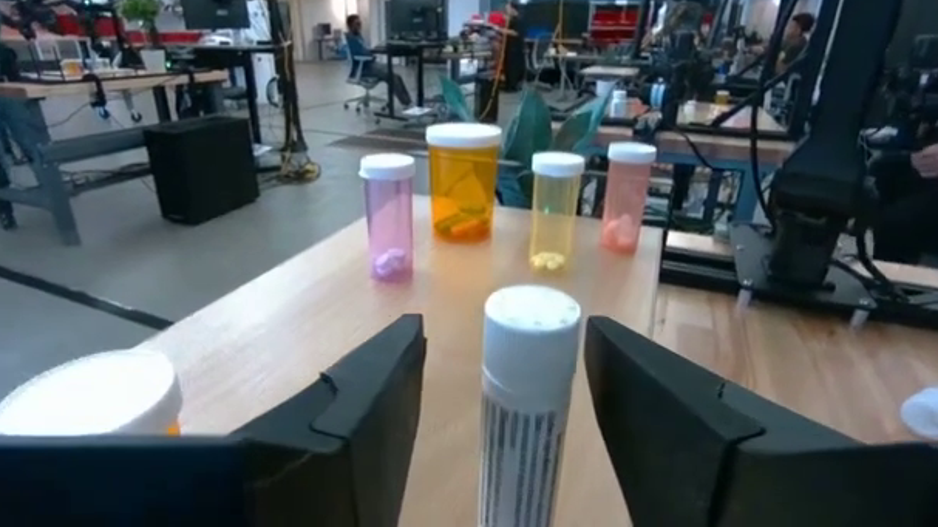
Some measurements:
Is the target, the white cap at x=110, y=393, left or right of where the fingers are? left
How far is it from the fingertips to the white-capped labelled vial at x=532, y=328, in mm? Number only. 26
